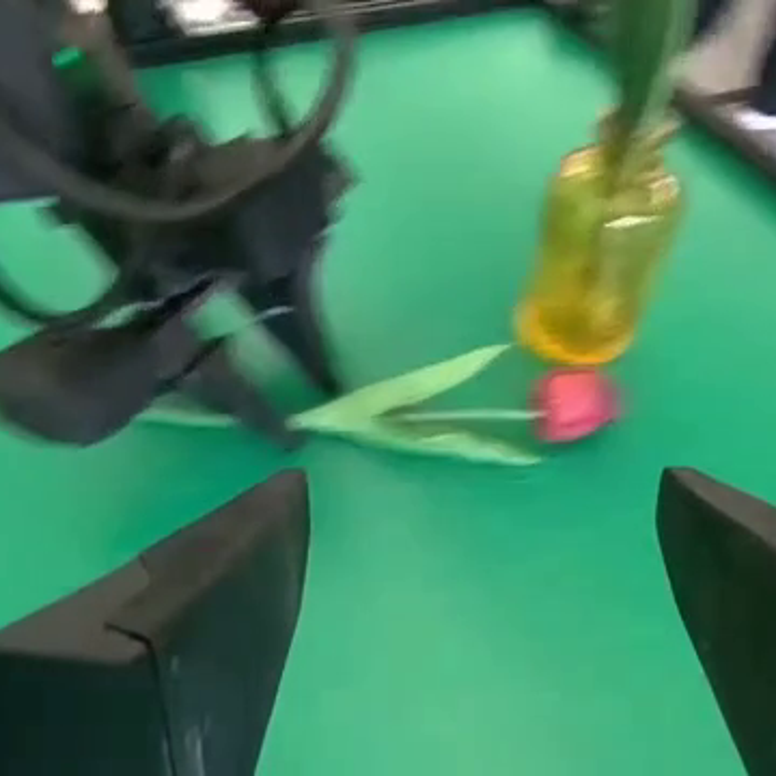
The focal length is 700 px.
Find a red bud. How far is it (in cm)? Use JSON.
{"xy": [574, 404], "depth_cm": 33.2}
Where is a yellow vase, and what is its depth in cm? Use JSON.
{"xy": [596, 259], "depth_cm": 33.0}
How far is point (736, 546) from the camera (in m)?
0.087
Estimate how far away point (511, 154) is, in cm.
51.0
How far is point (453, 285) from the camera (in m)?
0.419
